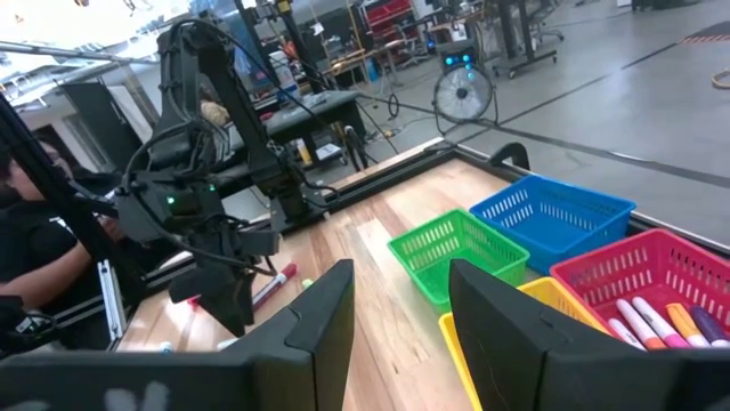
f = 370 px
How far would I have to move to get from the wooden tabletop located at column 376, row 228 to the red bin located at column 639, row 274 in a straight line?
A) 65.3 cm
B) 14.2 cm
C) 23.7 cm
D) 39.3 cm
D) 39.3 cm
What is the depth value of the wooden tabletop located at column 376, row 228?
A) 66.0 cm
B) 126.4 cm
A) 66.0 cm
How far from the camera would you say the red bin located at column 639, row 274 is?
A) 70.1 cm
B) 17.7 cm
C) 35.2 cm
C) 35.2 cm
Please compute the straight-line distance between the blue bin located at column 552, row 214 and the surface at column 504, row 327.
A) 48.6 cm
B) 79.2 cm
A) 48.6 cm
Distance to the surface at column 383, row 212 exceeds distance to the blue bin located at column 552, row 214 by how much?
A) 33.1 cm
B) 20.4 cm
B) 20.4 cm
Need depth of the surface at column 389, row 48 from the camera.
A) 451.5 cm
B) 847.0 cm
A) 451.5 cm
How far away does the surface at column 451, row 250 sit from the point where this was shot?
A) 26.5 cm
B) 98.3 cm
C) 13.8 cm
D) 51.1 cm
D) 51.1 cm
